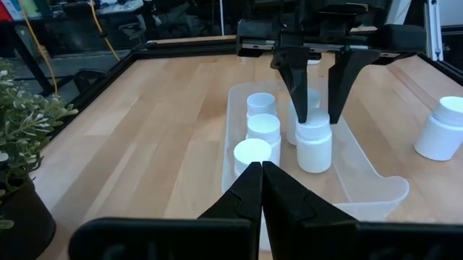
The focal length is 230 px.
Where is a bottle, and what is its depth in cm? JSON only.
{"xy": [314, 134], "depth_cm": 26.0}
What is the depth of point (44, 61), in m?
2.756
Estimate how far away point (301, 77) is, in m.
0.244
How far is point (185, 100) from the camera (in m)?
0.462
